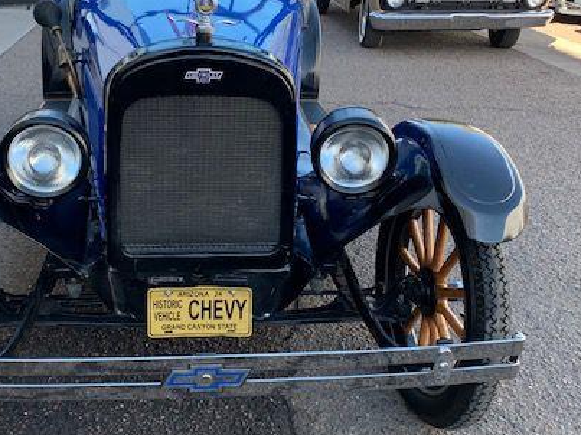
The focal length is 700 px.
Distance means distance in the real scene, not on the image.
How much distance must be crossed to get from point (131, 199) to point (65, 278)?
50 cm

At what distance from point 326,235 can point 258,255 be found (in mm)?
288

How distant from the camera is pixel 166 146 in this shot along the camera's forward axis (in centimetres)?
215

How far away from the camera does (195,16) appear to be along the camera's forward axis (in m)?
2.69

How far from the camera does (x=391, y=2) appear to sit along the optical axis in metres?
7.96

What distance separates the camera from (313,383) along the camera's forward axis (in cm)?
207

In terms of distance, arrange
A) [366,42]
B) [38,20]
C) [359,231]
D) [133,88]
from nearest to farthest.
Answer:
[133,88]
[359,231]
[38,20]
[366,42]

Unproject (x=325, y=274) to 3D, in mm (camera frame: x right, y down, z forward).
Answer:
(122, 204, 2573)

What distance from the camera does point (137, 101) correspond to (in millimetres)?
2073

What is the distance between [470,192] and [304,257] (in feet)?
1.91

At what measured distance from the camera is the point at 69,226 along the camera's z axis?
2.39 metres

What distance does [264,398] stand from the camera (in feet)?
8.79

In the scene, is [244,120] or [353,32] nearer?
[244,120]

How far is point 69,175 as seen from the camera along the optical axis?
85.6 inches

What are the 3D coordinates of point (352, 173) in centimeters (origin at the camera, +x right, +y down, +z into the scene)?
(20, -15, 235)

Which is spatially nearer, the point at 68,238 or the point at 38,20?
the point at 68,238

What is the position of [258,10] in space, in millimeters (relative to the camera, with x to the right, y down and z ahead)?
(-137, -899, 2997)

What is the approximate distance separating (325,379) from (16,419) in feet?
3.79

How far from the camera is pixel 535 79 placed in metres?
7.51

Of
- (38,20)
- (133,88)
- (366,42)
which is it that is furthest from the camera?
(366,42)

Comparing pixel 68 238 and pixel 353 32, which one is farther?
pixel 353 32

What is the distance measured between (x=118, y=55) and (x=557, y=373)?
2.10 m

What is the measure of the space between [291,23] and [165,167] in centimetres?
128
